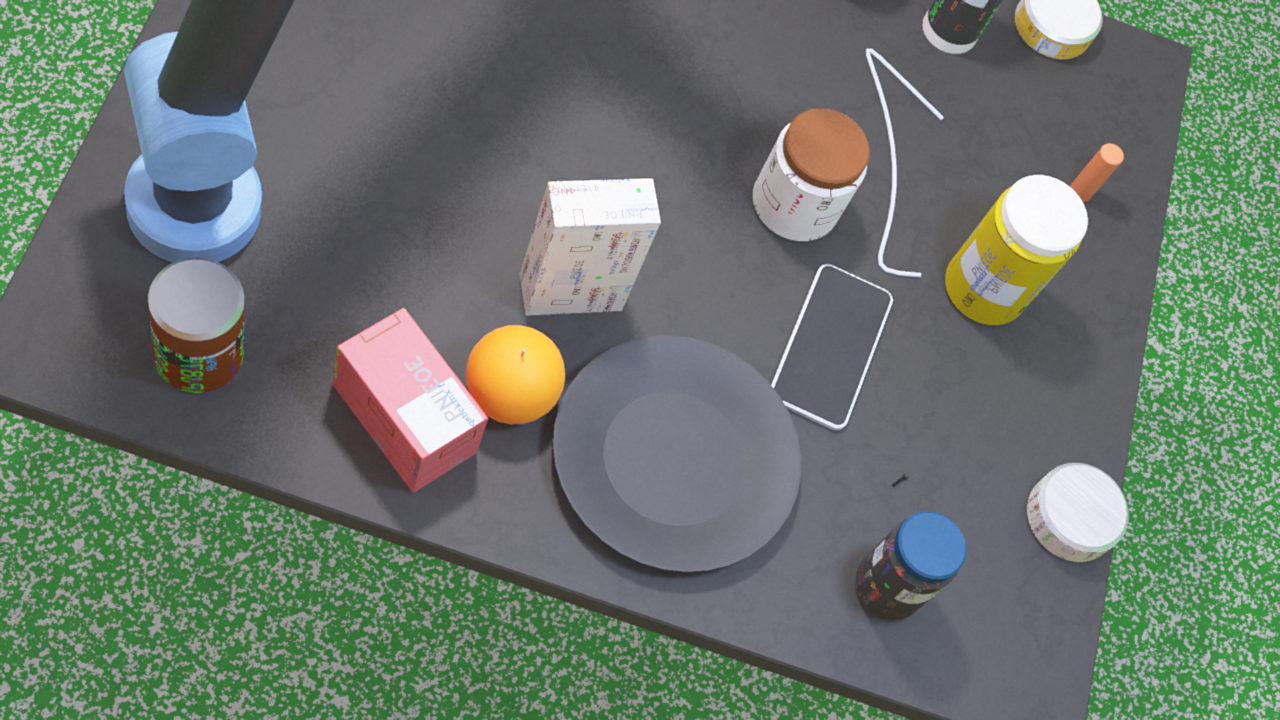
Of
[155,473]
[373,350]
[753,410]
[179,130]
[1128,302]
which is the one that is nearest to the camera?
[179,130]

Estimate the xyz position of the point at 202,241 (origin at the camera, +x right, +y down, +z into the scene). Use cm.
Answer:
(-37.2, -10.1, 150.3)

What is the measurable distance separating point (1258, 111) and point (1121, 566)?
87.6cm

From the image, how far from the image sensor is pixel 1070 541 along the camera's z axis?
155.4 centimetres

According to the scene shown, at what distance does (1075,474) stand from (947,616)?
178mm

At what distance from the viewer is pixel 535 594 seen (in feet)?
7.51

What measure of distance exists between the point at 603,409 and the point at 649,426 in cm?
4.4

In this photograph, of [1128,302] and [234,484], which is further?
[1128,302]

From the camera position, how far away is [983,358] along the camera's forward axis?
5.435ft

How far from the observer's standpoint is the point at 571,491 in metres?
1.49

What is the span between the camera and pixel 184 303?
1.40 metres

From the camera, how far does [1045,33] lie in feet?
5.90

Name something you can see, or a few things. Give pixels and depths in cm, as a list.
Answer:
- plate (677, 453): 154.5 cm

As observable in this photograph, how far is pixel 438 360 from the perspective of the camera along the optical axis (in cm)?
145.5

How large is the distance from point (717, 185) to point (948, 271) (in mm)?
233

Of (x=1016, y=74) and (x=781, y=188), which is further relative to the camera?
(x=1016, y=74)

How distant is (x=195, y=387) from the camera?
1.47 m

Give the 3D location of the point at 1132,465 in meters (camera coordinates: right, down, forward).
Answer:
(0.713, 0.153, 2.557)
